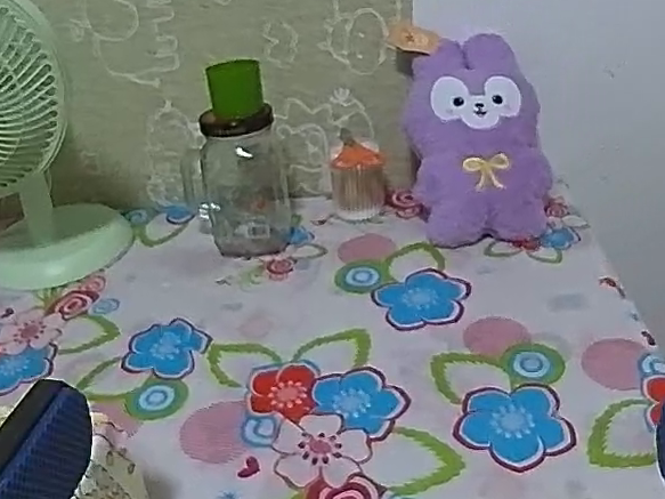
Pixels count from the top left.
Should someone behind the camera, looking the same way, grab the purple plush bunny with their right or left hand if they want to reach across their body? left
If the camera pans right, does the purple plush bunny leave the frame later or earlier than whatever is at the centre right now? later
